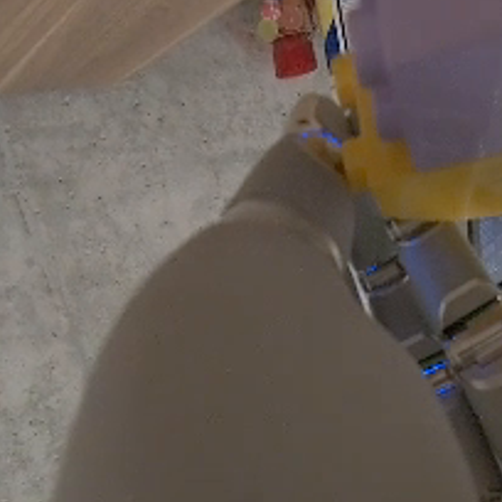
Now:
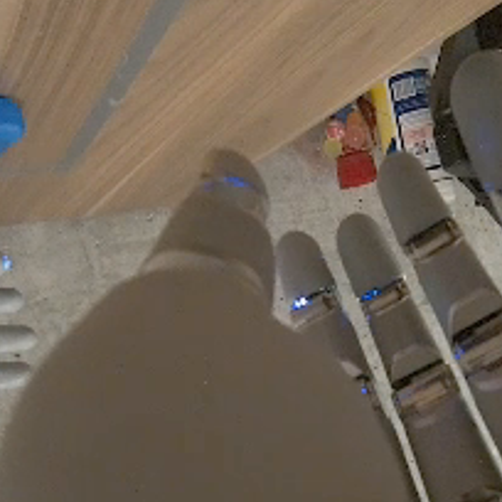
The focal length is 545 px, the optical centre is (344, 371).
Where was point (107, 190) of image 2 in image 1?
[12, 63]
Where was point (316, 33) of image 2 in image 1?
out of view
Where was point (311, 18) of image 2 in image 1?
out of view
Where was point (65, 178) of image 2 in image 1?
out of view
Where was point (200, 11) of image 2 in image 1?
out of view
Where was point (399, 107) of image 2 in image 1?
out of view
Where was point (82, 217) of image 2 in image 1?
out of view
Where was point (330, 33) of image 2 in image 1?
out of view
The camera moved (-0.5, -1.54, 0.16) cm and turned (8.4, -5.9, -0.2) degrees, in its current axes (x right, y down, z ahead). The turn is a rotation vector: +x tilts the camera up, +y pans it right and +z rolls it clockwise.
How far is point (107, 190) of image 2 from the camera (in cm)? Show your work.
Same point in image 1: (12, 63)
Lens distortion: small, but non-square pixels can throw off triangulation
Depth: about 66.9 cm
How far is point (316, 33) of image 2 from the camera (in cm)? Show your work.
Same point in image 1: out of view, so can't triangulate
Depth: about 39.6 cm
